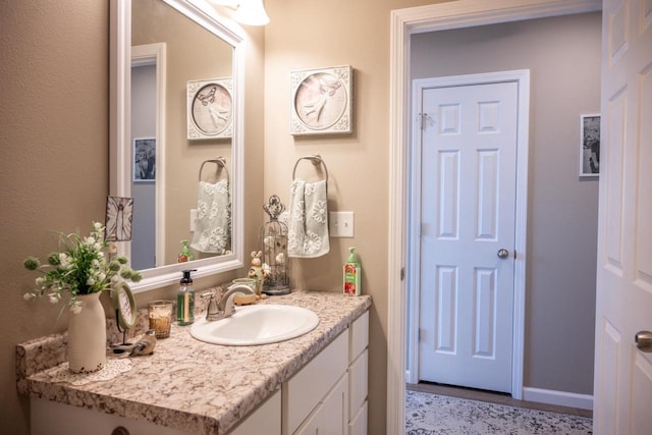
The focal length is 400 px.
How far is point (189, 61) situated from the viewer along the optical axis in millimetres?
1524

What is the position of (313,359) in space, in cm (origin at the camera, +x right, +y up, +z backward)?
(-4, -44, -125)

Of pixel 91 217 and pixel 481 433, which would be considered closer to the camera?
pixel 91 217

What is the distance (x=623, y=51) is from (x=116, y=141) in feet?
5.20

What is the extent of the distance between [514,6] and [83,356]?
1988 millimetres

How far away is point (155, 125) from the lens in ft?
4.44

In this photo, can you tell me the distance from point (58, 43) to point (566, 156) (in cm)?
270

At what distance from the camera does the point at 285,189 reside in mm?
2035

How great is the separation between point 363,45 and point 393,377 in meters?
1.57

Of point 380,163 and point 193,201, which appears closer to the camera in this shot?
point 193,201

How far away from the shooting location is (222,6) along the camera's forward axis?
1.70 m

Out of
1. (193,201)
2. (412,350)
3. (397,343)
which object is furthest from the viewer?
(412,350)

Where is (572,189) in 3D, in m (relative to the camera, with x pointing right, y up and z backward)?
(1.56, 0.17, -2.55)

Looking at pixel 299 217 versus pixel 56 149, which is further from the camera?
pixel 299 217

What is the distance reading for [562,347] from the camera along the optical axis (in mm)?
2590

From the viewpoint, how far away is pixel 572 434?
2293mm

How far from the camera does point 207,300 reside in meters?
1.52

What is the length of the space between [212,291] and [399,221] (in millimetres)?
878

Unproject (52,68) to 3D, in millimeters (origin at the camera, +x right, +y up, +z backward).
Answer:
(-691, 376, -1014)

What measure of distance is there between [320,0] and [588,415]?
9.44 ft

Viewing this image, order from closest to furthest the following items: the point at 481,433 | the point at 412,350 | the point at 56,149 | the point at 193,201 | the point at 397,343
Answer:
the point at 56,149, the point at 193,201, the point at 397,343, the point at 481,433, the point at 412,350

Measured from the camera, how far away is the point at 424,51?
2.87 meters

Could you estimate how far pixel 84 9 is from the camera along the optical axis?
1097 mm
